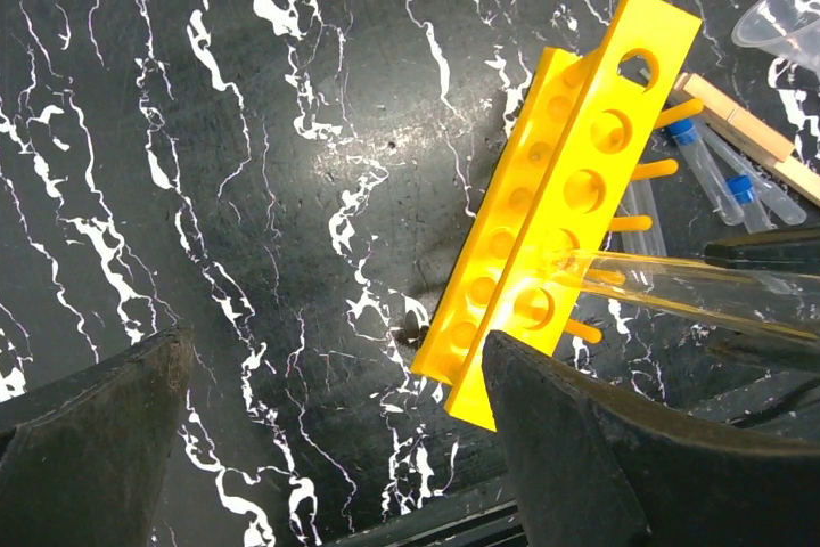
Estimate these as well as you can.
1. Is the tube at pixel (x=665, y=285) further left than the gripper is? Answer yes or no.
No.
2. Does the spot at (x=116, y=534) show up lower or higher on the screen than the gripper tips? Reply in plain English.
The spot at (x=116, y=534) is lower in the photo.
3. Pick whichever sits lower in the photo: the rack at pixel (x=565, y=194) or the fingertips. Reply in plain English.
The fingertips are lower in the photo.
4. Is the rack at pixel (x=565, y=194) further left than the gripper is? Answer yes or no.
No.
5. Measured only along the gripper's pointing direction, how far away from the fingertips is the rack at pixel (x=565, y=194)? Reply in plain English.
Ignoring sideways offset, the rack at pixel (x=565, y=194) is ahead of the fingertips along the tool axis by 0.11 meters.
